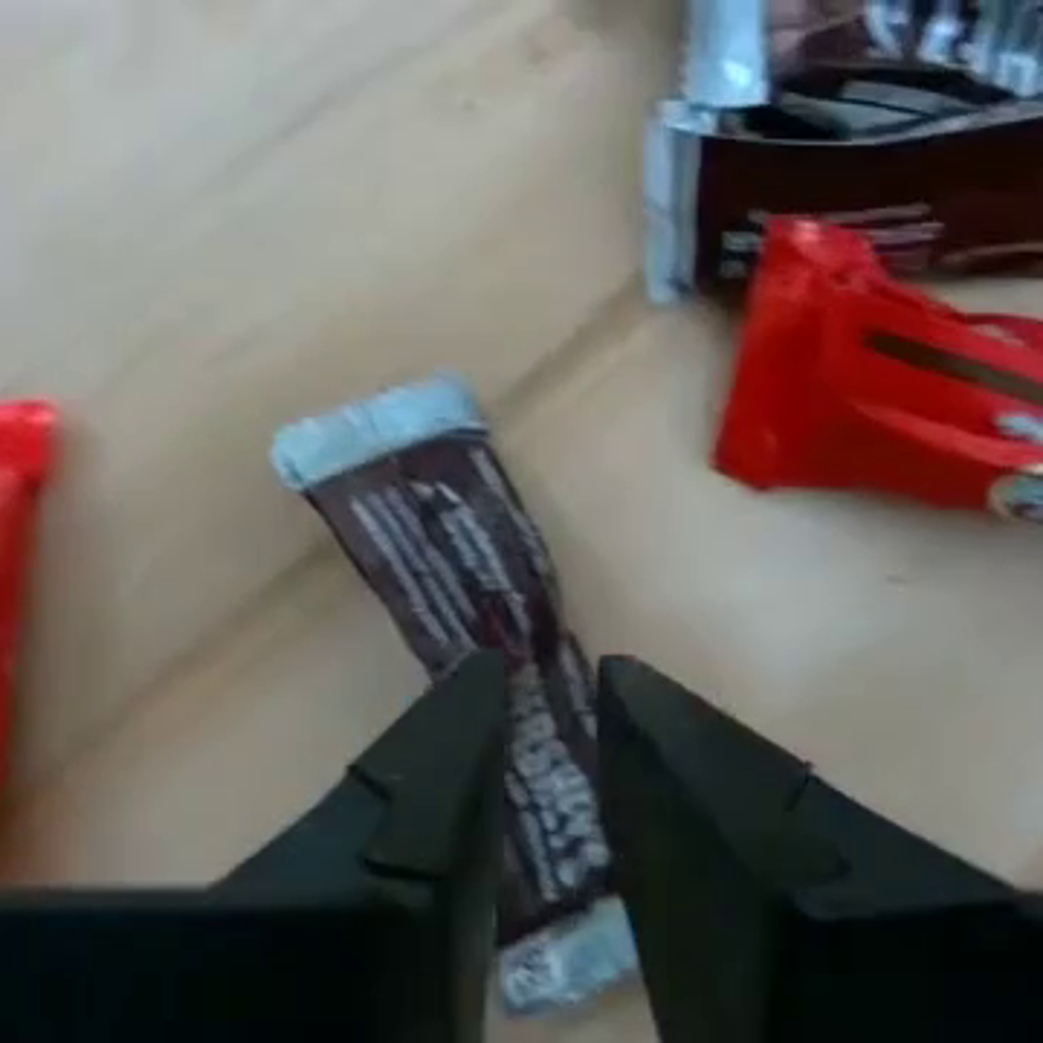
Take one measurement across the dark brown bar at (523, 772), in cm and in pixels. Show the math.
Actual size ≈ 9.0 cm
Opposite edges: (364, 401), (615, 984)
Size in the image = √((615 - 364)² + (984 - 401)²) = 635 px
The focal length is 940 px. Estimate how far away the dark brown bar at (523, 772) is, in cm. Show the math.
Depth = focal length × actual size / size in the image = 940 × 9.0 / 635 = 13.3 cm
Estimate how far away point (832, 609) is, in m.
0.139
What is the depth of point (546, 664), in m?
0.133
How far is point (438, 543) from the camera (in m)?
0.133
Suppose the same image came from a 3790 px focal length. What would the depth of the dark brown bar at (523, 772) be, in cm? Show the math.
Depth = focal length × actual size / size in the image = 3790 × 9.0 / 635 = 53.7 cm
